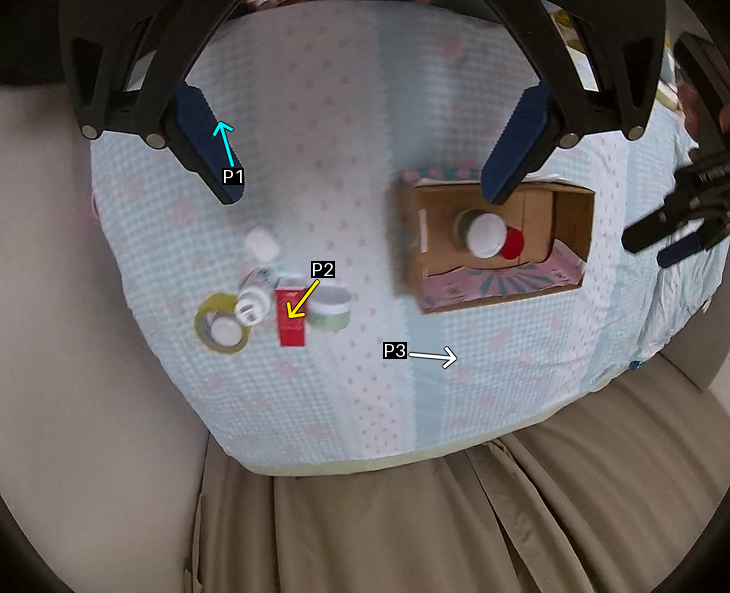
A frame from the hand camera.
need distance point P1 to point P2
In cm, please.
~30.2 cm

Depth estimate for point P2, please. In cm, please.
~40.7 cm

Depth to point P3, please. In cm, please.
~52.8 cm

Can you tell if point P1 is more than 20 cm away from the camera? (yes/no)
Yes

